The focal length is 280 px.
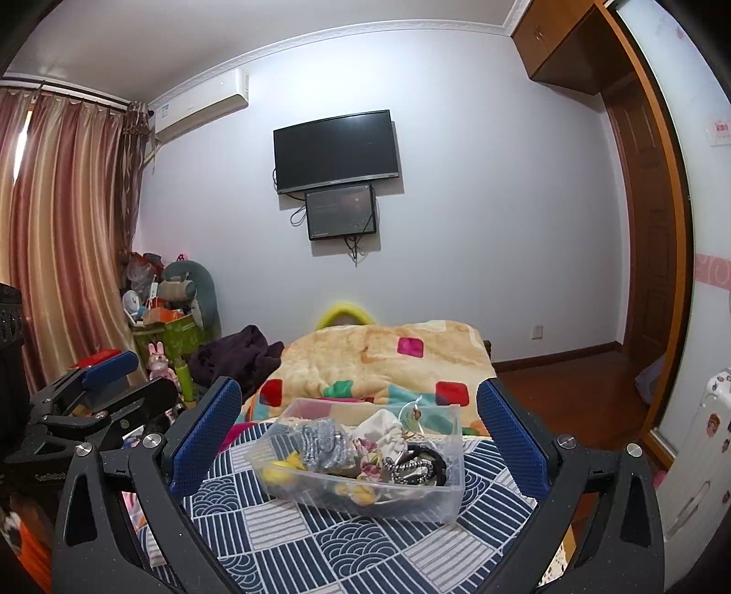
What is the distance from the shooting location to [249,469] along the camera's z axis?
0.35 meters

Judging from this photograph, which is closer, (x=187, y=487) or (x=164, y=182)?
(x=187, y=487)

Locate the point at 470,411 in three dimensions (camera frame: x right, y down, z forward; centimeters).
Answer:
(25.5, 24.2, 56.7)

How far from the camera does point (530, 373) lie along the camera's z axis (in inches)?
62.57

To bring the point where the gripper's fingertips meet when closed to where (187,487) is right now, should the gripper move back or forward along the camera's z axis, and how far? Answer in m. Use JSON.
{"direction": "back", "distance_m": 0.066}

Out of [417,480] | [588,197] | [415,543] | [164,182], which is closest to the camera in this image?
[415,543]

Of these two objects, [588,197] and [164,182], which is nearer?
[588,197]

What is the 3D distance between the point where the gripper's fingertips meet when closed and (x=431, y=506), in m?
0.21

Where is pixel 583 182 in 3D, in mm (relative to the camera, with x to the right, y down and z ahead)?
(1536, -824, 1323)

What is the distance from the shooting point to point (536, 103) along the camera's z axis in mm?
1247

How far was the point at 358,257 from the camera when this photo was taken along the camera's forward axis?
64.49 inches

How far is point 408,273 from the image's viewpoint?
5.327ft

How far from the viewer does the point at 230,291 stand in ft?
5.84

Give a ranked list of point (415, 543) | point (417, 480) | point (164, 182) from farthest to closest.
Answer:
point (164, 182) → point (417, 480) → point (415, 543)

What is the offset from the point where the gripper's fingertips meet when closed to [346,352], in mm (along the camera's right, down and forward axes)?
(-37, 118, 760)

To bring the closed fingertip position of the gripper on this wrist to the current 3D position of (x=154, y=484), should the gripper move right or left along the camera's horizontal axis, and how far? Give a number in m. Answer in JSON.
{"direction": "left", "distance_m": 0.054}

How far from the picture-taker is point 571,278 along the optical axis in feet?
4.88

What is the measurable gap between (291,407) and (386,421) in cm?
14.8

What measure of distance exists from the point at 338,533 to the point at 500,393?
0.27 m

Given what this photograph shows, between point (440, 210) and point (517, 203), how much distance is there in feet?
1.67

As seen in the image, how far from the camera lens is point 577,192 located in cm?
134.9

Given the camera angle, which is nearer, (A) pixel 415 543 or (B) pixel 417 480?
(A) pixel 415 543

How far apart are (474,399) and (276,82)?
2.11 meters

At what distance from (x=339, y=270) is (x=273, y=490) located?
4.741 feet

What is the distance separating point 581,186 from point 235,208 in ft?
7.67

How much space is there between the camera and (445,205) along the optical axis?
59.37 inches

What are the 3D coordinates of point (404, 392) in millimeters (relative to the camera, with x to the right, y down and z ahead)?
(112, 209, 643)
